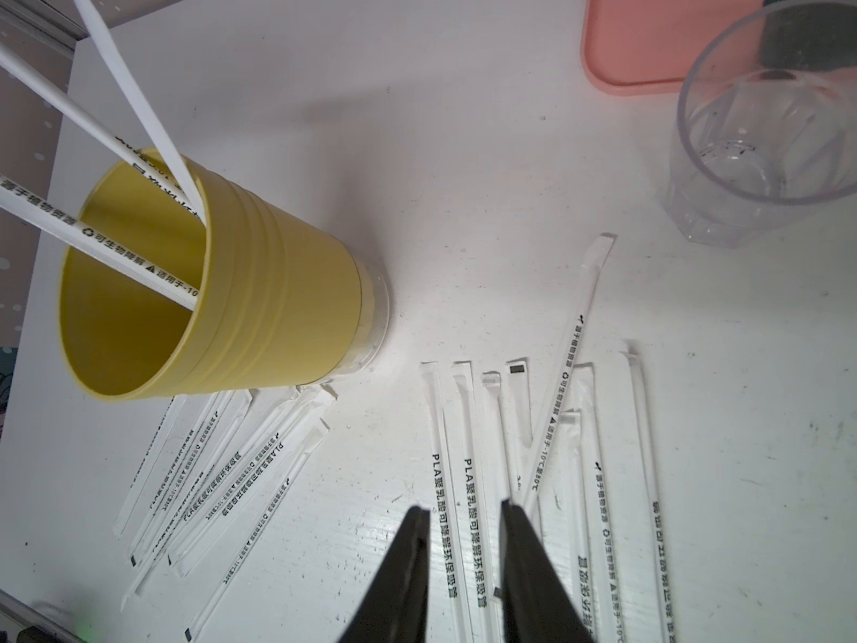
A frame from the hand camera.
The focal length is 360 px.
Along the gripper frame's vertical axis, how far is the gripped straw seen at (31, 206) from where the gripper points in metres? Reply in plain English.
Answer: Go 0.055 m up.
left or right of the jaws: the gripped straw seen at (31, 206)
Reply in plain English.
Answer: Going by the photo, left.
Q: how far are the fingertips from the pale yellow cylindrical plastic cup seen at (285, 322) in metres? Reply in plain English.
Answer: Estimated at 0.145 m.
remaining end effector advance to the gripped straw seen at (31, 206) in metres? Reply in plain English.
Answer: 0.115 m or so.
